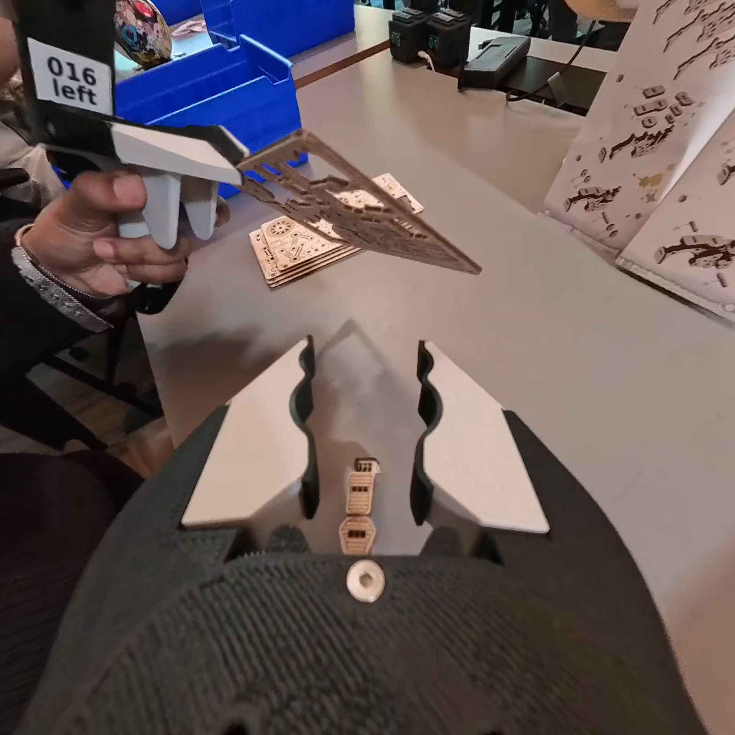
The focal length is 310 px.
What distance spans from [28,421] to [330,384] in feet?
1.25

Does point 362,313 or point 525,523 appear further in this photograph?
point 362,313

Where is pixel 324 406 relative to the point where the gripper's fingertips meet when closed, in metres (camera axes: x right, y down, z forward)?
(-0.033, 0.045, 0.089)

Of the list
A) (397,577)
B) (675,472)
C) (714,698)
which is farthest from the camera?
(675,472)

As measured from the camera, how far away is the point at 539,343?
0.24 meters

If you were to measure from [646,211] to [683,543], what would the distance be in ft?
0.76

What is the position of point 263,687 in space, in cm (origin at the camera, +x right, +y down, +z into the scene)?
(-1.3, 4.1, 4.0)

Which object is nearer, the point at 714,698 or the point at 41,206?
the point at 714,698

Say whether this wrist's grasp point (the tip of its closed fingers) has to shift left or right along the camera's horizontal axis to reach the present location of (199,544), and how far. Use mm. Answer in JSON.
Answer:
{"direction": "left", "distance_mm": 32}

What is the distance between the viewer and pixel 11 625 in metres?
0.15

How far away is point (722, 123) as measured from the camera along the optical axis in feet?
0.65

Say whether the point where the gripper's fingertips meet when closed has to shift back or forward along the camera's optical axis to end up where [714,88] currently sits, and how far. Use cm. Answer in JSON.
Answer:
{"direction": "forward", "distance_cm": 4.1}

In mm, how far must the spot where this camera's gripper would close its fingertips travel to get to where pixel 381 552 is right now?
130

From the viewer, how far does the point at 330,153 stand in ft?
0.37

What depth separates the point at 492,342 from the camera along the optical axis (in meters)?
0.25

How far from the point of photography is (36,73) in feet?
0.61

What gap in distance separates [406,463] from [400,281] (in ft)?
0.56

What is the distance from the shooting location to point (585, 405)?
209 mm

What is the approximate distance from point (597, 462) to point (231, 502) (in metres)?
0.21

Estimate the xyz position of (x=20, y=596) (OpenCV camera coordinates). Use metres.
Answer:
(-0.178, 0.118, 0.158)

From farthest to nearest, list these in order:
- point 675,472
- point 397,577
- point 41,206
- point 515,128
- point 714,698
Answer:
point 41,206 > point 515,128 > point 675,472 > point 714,698 > point 397,577

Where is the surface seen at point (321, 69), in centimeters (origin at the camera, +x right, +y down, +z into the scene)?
(-9.2, -59.4, 61.5)

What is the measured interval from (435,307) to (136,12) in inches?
42.59

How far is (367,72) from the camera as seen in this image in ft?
1.91

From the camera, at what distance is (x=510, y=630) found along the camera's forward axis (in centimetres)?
4.5

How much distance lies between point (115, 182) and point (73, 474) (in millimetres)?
222
